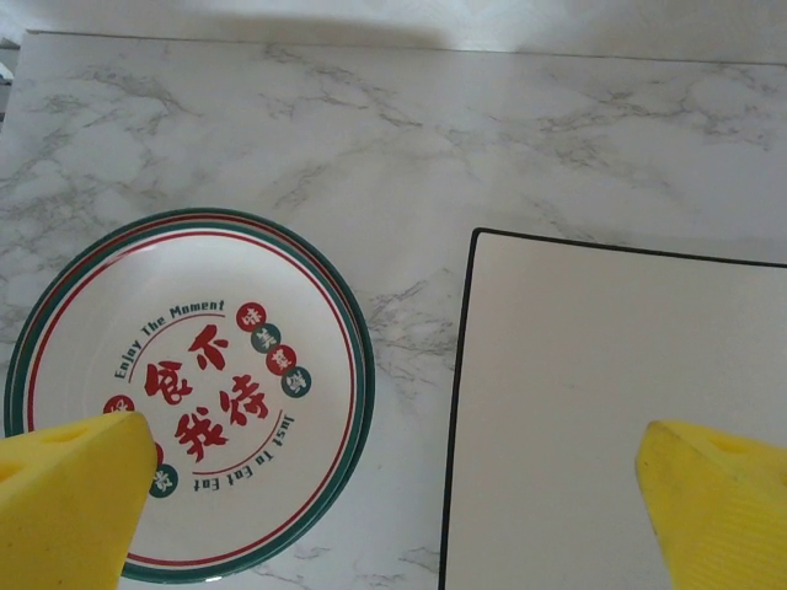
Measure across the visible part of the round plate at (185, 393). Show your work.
True span ≈ 19.3 cm
Edges: (85, 250), (313, 521)
Span in the image = √((313 - 85)² + (521 - 250)²) = 354 px
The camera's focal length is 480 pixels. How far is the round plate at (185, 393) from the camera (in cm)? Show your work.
Depth = focal length · true span / span in the image = 480 · 19.3 / 354 = 26.2 cm
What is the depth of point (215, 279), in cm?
26.9
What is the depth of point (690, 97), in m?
0.333
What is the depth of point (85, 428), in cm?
8.4
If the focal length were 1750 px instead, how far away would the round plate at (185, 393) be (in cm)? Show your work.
Depth = focal length · true span / span in the image = 1750 · 19.3 / 354 = 95.4 cm
